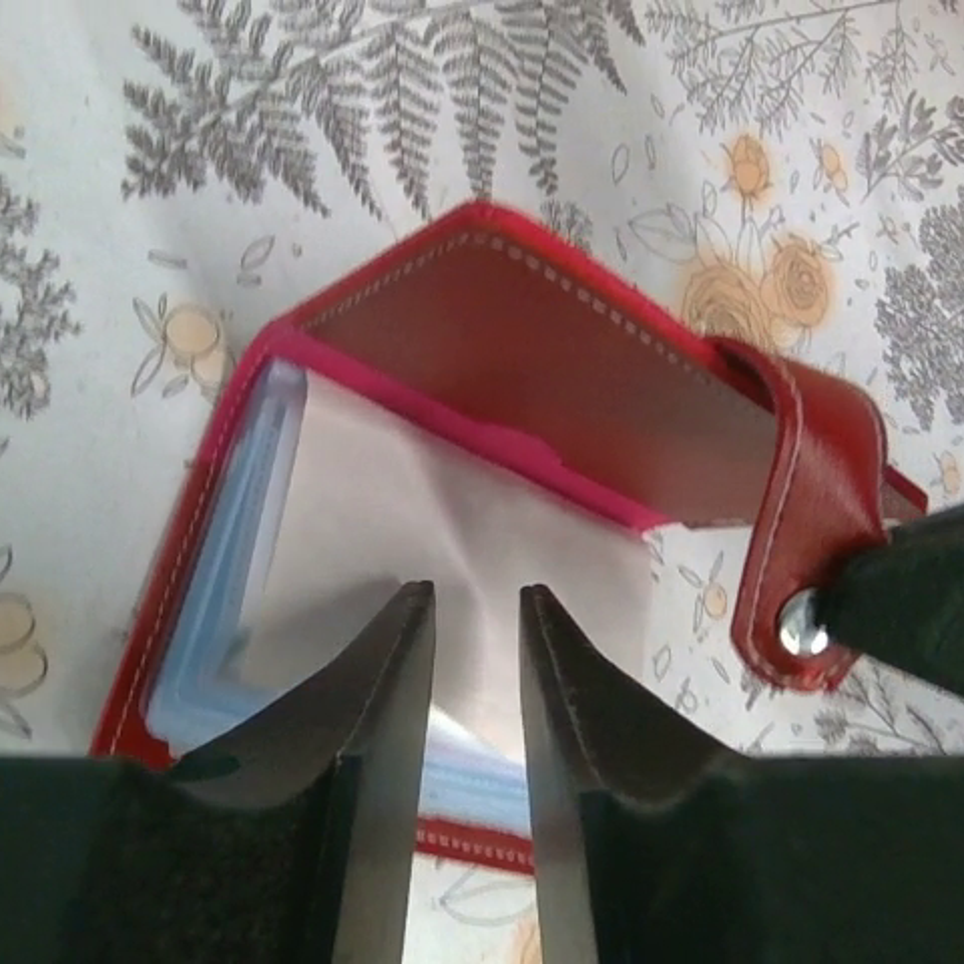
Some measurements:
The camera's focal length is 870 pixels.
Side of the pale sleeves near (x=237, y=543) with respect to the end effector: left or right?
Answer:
left
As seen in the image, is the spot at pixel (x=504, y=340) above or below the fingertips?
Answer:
above
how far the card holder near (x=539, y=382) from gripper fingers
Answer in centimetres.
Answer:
4
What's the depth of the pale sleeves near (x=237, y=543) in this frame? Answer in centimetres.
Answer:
14
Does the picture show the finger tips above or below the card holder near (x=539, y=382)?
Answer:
below
